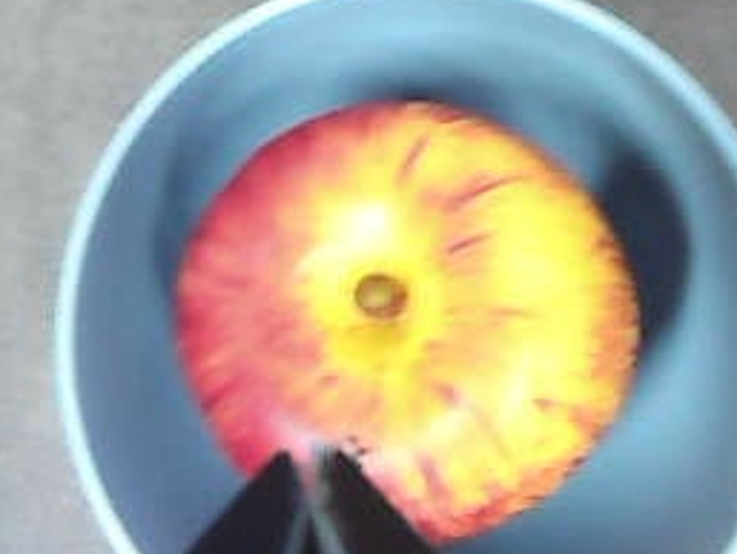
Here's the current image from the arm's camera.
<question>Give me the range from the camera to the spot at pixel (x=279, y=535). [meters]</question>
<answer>The camera is 0.108 meters from the spot at pixel (x=279, y=535).</answer>
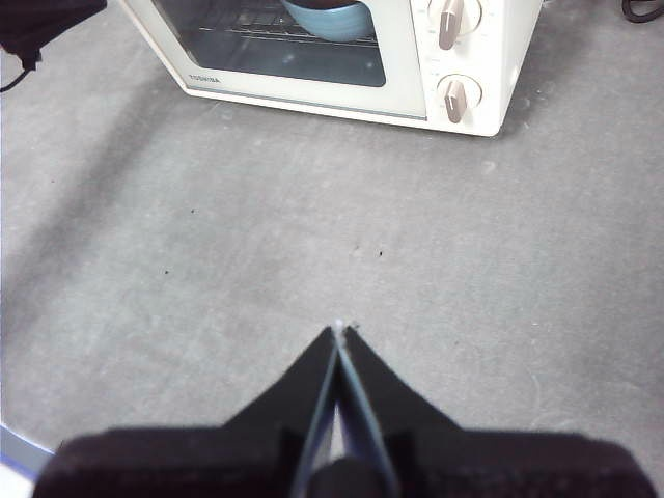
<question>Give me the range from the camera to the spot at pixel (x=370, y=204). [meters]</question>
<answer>The camera is 0.450 meters from the spot at pixel (x=370, y=204).</answer>
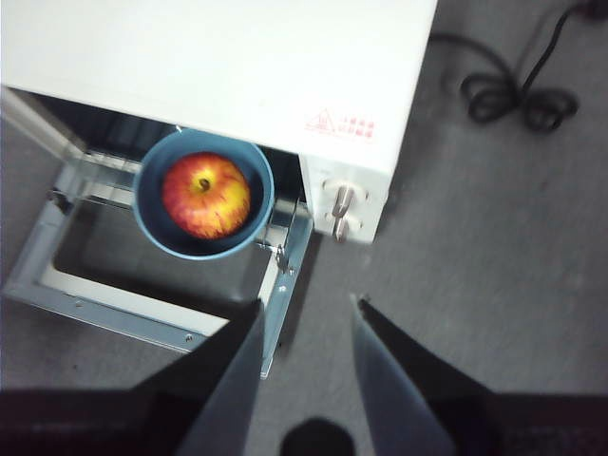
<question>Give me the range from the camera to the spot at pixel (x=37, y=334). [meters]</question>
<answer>The camera is 0.468 meters from the spot at pixel (x=37, y=334).</answer>
